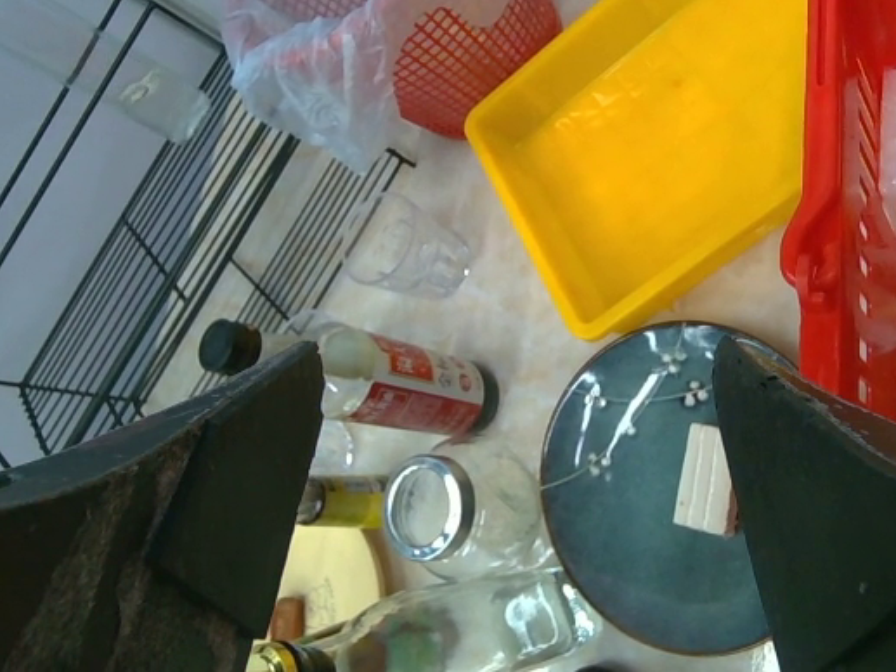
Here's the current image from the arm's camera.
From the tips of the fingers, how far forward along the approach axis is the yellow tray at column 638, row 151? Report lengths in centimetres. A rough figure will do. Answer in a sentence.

The approach depth from the fingertips to the yellow tray at column 638, row 151 is about 36cm.

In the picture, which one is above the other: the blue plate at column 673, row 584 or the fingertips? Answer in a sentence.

The fingertips appear above the blue plate at column 673, row 584 in the picture.

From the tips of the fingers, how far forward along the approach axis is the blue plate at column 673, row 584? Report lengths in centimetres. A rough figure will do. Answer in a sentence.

The approach depth from the fingertips to the blue plate at column 673, row 584 is about 4cm.

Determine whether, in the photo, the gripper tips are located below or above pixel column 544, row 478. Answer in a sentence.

The gripper tips appear above pixel column 544, row 478 in the photo.

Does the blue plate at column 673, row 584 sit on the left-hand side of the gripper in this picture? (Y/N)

N

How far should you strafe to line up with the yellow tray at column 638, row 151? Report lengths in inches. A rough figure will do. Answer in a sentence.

The TCP must translate sideways to align with the yellow tray at column 638, row 151, by 4in right.

